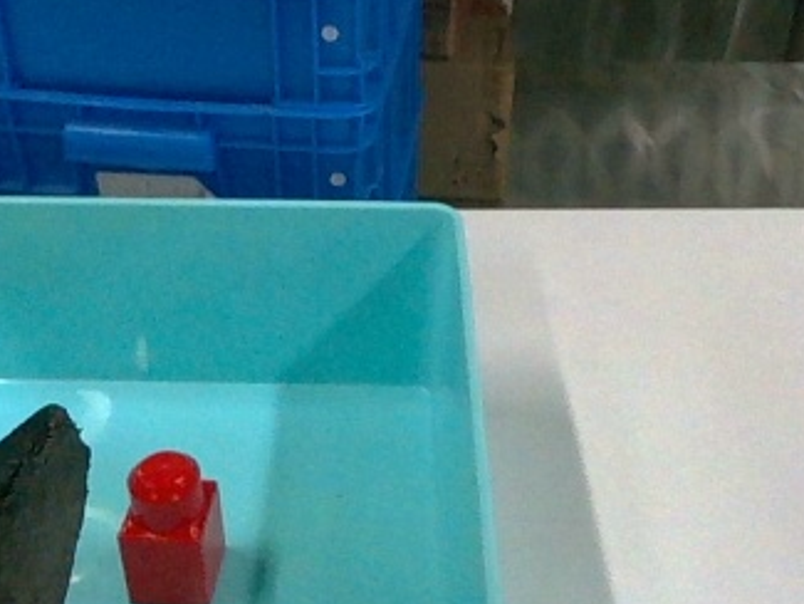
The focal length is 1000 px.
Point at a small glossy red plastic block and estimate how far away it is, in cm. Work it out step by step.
Location: (171, 538)
Edge pixels: (122, 529), (221, 529)
Size in pixels = 221 − 122 = 99 px
True size ≈ 3.6 cm
Distance = focal length × true size ÷ size in pixels = 1000 × 3.6 ÷ 99 = 36.4 cm
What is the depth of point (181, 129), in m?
0.671
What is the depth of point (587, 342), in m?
0.525
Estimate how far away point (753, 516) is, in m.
0.425
